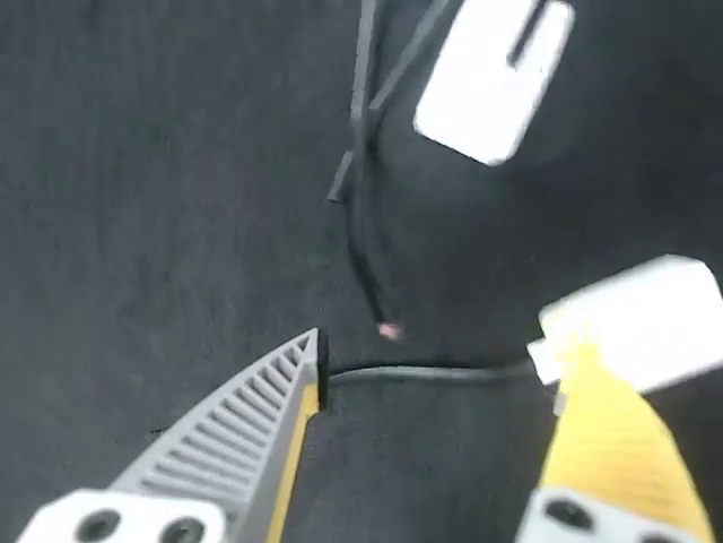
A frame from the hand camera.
Give me the depth of pixel <337, 143>. [centimeters] No need to be exact. -> Around 17 centimeters.
In this picture, how far from the camera is pixel <336, 309> in centimeters? No need to be exact. -> It's roughly 18 centimeters from the lens.
camera to pixel <572, 121> distance pls
[centimeters] No need to be exact. -> Depth: 17 centimeters.
What distance is there between pixel <627, 37> and pixel <336, 309> in centimeters? No need to be exact. -> Estimated: 13 centimeters.
Need to know if pixel <639, 371> is further from the camera than pixel <122, 334>. (yes/no) -> no
Could you estimate how far pixel <627, 37> is from the camera in centimeters? No need to be exact. -> It's roughly 16 centimeters from the lens.
How far does the camera sit from pixel <515, 26> in centimeters? No need to be exact. -> It's about 15 centimeters away.
In the actual world, pixel <337, 143> is how far from pixel <639, 371> in centimeters? No need to be exact. -> That's roughly 12 centimeters.
